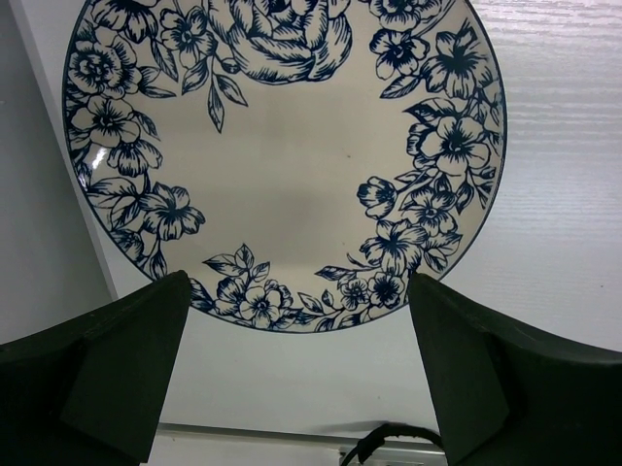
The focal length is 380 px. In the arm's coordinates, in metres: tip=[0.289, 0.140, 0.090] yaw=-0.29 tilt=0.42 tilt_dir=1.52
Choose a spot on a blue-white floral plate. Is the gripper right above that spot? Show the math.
Blue-white floral plate: at (301, 152)
Where the gripper would land: (316, 206)
Error right in the image ≈ -0.007 m
Error up in the image ≈ 0.031 m
Image right, in the arm's axes = (cos(yaw), sin(yaw)) = (cos(-0.29), sin(-0.29)) = (0.958, -0.286)
Image up, in the arm's axes = (-sin(yaw), cos(yaw)) = (0.286, 0.958)
Move = error right × image right + error up × image up = -0.007 × (0.958, -0.286) + 0.031 × (0.286, 0.958) = (0.002, 0.032) m
Goal = tip + move = (0.289, 0.140) + (0.002, 0.032) = (0.291, 0.172) m
Length of the move = √(0.002² + 0.032²) = 0.032 m
Lined up (within 0.02 m)? 0.032 ≥ 0.02, so no
